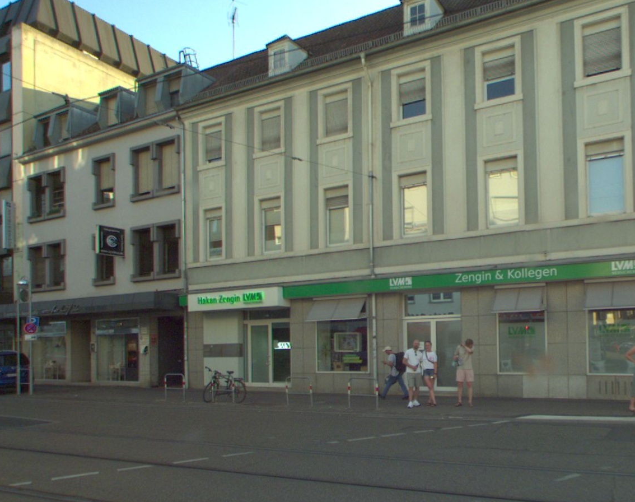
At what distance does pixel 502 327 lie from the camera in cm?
1521

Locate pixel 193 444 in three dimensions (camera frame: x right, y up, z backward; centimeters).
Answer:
(-210, -329, -946)

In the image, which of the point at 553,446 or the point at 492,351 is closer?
the point at 553,446

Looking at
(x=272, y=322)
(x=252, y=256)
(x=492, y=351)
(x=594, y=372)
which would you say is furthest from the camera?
(x=272, y=322)

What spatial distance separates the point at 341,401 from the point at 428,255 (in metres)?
5.27

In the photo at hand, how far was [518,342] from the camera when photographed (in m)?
14.8

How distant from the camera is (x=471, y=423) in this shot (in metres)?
10.9

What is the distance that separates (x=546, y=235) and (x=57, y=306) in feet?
68.3

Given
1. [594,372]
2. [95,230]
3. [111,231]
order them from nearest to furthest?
1. [594,372]
2. [111,231]
3. [95,230]

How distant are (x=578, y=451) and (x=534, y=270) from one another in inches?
308

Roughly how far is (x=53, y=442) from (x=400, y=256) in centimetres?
1086

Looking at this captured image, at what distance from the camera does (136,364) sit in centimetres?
2383

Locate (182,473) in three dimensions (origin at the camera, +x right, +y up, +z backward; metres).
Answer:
(-1.71, -2.85, -7.05)

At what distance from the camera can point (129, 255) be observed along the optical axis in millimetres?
25346

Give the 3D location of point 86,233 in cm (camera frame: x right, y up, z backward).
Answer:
(-1025, 57, -2730)

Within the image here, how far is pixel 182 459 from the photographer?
8.20 meters

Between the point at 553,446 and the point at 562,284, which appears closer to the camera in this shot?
the point at 553,446

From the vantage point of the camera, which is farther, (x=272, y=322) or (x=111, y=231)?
(x=111, y=231)

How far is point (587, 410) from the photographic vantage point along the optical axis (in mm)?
11890

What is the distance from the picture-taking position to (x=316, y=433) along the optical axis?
10075mm

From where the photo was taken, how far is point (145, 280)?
79.8ft

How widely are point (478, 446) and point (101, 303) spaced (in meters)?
19.2

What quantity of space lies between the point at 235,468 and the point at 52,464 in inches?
112
